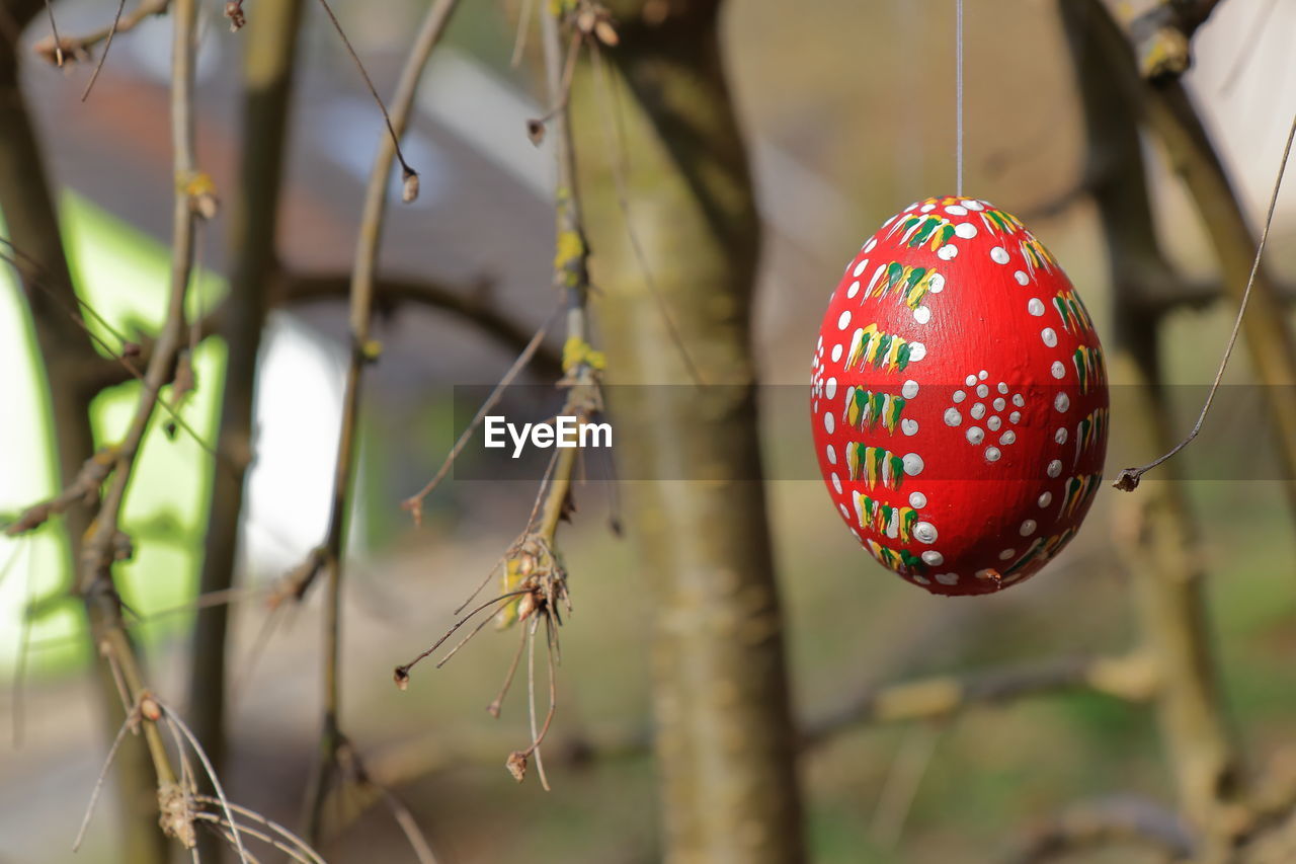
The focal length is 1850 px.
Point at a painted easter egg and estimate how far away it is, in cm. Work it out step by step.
Pixel: (958, 400)
Edge pixels: (943, 198), (973, 591)
Apparent size = √((973 - 943)² + (591 - 198)²) = 394 px
Real size ≈ 5.9 cm
Depth = focal length · real size / apparent size = 1850 · 5.9 / 394 = 27.7 cm
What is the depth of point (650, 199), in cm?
37.3
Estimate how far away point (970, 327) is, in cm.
27.3
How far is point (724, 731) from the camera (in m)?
0.380
